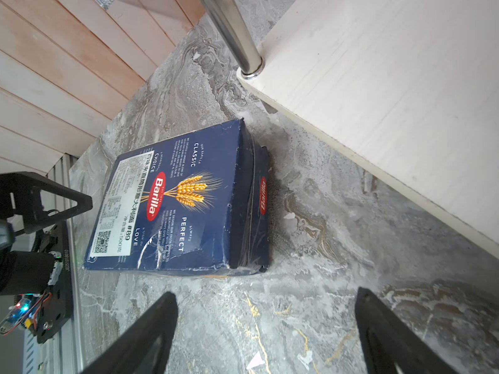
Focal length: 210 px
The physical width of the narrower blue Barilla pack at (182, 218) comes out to 14.2 centimeters.
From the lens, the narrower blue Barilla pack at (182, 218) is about 20.2 centimeters away.
